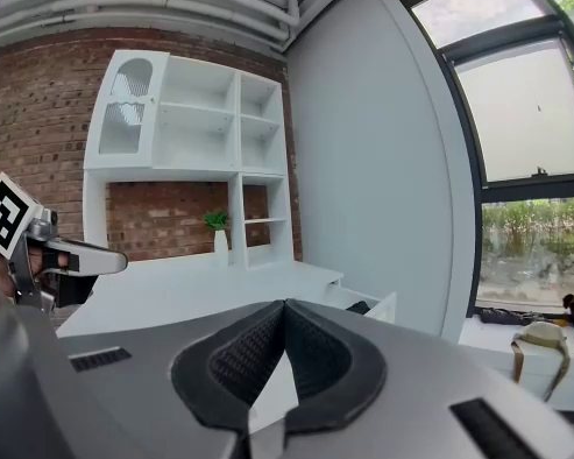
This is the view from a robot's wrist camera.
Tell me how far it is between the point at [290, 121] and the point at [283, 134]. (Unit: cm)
Approx. 52.7 centimetres
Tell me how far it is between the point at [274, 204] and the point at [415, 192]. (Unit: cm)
Approx. 80.1 centimetres
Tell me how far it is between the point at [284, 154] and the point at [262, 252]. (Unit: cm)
Approx. 64.9 centimetres
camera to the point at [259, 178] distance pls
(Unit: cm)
Approx. 96.9 centimetres
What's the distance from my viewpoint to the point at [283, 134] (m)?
Approx. 0.997 metres
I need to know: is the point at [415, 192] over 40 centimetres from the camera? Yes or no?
Yes
